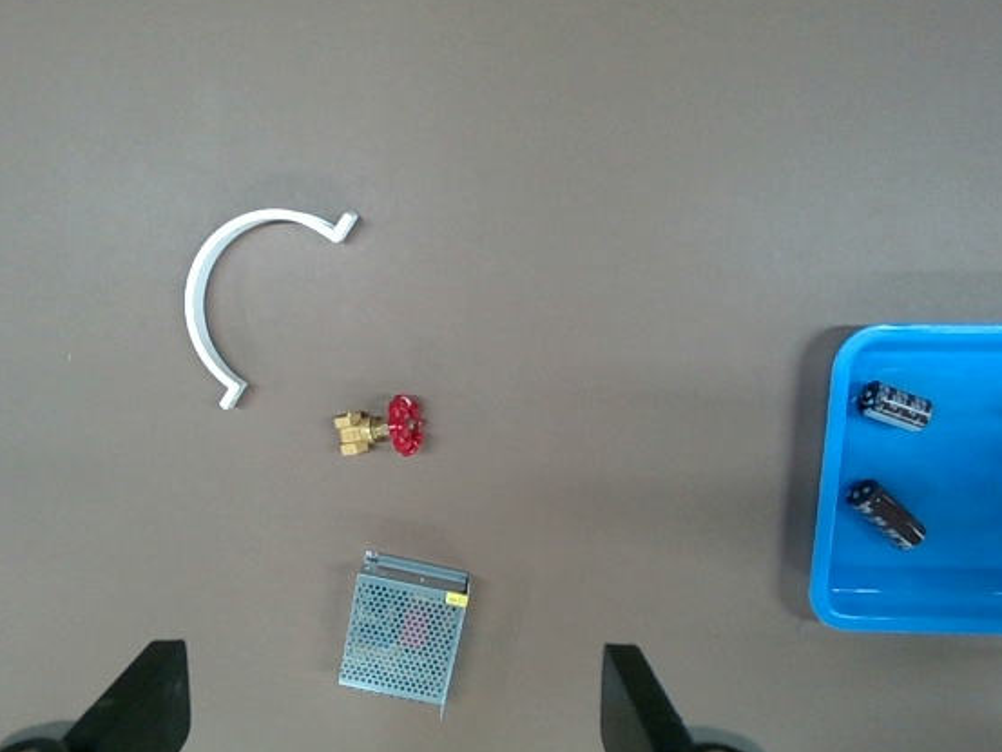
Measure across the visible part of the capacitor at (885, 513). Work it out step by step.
True size ≈ 7.0 cm
Edges: (855, 486), (919, 544)
Size in the image = √((919 − 855)² + (544 − 486)²) = 86 px
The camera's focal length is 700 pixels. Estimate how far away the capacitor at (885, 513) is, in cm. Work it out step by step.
Depth = focal length × true size ÷ size in the image = 700 × 7.0 ÷ 86 = 57.0 cm
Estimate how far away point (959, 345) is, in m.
0.573
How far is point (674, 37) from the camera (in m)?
0.557
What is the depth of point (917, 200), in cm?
56.8
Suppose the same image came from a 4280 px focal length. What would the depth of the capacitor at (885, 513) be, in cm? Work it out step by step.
Depth = focal length × true size ÷ size in the image = 4280 × 7.0 ÷ 86 = 348.4 cm
